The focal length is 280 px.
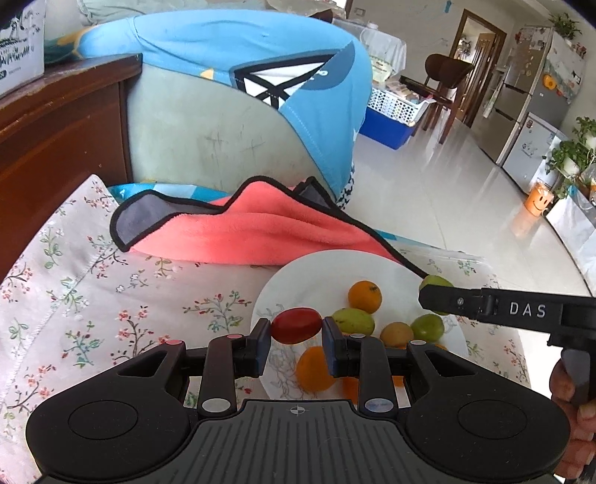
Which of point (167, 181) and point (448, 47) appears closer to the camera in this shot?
point (167, 181)

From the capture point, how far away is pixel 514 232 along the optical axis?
129.2 cm

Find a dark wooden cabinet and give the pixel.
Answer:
[56, 130]

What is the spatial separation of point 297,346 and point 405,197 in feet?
3.642

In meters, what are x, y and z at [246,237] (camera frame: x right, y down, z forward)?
(-0.050, -0.019, 0.266)

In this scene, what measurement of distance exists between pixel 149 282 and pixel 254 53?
26.0cm

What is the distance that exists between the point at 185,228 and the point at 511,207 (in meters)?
2.136

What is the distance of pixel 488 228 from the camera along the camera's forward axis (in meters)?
1.204

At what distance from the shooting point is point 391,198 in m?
1.113

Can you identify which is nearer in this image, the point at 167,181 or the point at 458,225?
the point at 167,181

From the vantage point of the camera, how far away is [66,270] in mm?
202

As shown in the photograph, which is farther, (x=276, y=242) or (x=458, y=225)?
(x=458, y=225)

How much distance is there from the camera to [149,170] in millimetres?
358

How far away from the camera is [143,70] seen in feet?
0.855

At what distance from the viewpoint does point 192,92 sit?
0.276m

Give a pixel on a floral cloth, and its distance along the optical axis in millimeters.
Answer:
(93, 298), 204 millimeters

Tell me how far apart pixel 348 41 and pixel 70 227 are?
35.3cm

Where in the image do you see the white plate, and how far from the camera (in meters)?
(317, 276), 0.267 meters

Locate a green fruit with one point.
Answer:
[353,321]

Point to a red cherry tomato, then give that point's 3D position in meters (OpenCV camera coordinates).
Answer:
(296,326), at (-0.001, 0.034, 0.136)

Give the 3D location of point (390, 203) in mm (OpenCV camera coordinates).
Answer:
(374, -222, 1084)

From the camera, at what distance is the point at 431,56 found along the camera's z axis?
2.007 m
